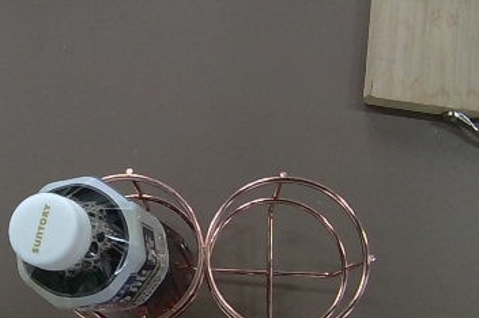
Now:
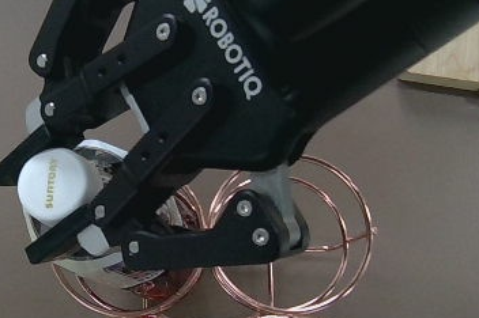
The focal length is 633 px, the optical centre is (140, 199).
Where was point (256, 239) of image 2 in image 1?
moved
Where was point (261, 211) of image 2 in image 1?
moved
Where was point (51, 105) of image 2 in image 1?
moved
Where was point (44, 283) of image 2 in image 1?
[25, 305]
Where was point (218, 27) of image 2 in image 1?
moved
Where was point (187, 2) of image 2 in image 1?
moved
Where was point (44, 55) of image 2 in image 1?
moved
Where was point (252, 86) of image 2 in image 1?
moved
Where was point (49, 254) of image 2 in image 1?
moved
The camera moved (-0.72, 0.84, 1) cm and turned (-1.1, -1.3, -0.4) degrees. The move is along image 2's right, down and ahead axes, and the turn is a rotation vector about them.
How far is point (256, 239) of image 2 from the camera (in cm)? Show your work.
Match in image 1: it moved, so can't triangulate
Estimated depth ≈ 20.8 cm
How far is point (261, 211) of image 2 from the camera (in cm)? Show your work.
Match in image 1: it moved, so can't triangulate
Estimated depth ≈ 20.5 cm
